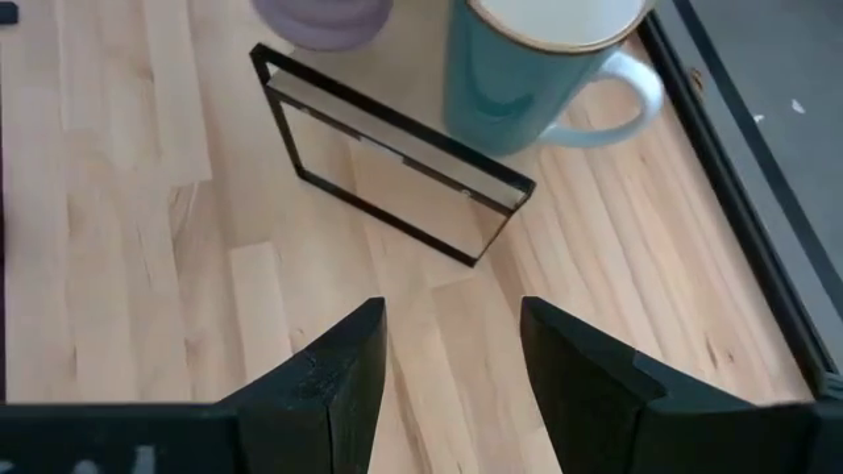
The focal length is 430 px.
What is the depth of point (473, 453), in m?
0.383
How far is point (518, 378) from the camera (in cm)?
40.5
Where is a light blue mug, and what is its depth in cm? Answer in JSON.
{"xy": [531, 46], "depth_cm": 19.1}
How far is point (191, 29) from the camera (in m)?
0.484
